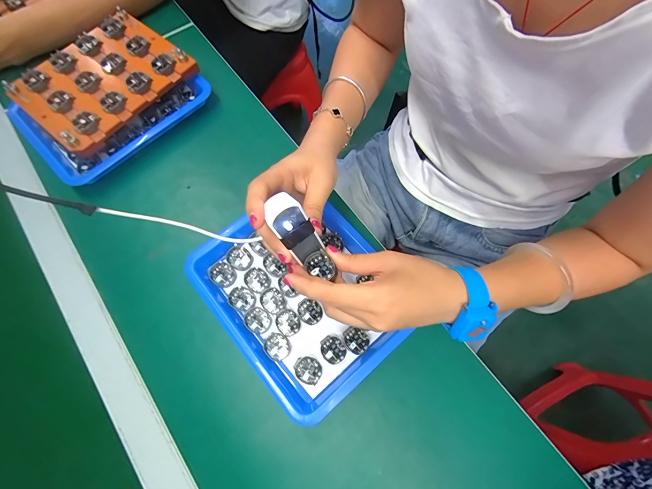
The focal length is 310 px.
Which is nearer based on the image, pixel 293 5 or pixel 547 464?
pixel 547 464

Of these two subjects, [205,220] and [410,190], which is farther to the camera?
[410,190]

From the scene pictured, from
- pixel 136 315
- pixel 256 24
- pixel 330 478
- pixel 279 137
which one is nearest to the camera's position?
pixel 330 478

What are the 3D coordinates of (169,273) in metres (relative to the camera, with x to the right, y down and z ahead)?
(-0.183, 0.034, 0.367)

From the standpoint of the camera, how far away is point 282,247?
254mm

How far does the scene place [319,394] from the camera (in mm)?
321

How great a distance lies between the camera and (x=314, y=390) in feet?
1.057

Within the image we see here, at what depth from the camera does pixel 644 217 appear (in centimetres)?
26.7

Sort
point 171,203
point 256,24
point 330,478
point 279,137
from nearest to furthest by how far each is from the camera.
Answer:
point 330,478 < point 171,203 < point 279,137 < point 256,24

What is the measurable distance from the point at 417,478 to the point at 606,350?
1.063 meters

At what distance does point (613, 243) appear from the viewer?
28.4cm

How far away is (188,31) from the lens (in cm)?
49.5

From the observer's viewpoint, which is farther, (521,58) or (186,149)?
(186,149)

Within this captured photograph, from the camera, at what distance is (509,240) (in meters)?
0.432

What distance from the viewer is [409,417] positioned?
325mm

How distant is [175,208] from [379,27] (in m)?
0.316

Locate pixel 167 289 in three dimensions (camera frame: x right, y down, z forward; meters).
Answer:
(-0.183, 0.052, 0.363)

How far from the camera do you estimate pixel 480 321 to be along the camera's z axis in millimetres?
250

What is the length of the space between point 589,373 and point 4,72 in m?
1.368

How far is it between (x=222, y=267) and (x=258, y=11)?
577 millimetres

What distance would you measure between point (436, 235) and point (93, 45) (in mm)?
520

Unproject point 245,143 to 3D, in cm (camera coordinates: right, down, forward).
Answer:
(-10.8, -13.6, 42.2)

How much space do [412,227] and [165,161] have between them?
0.363 metres
